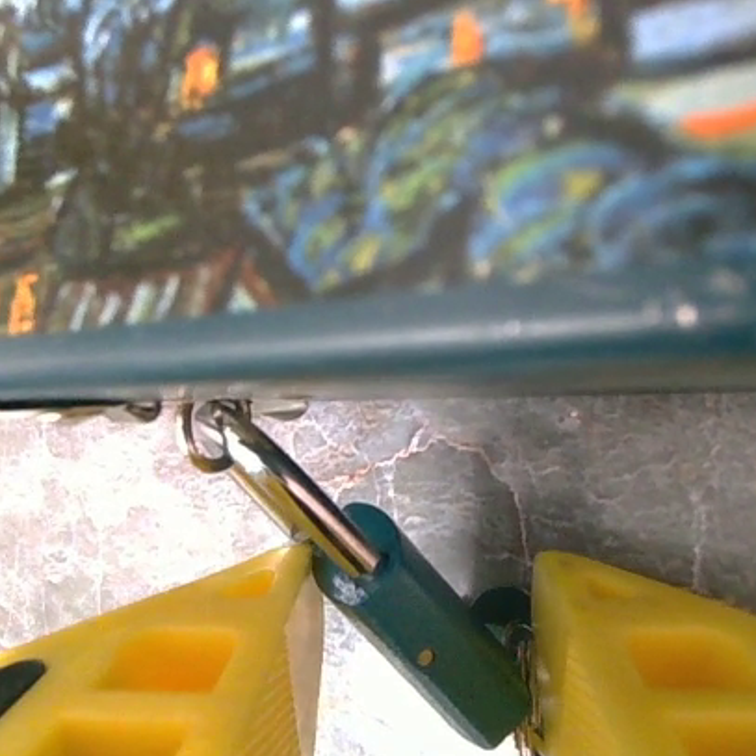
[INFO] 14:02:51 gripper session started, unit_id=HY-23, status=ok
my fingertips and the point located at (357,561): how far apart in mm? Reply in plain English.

Distance is 15 millimetres.

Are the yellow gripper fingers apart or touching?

Apart

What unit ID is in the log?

The unit ID in the log is HY-23.

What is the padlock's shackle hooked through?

A metal loop

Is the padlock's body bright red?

No, the padlock's body is dark green.

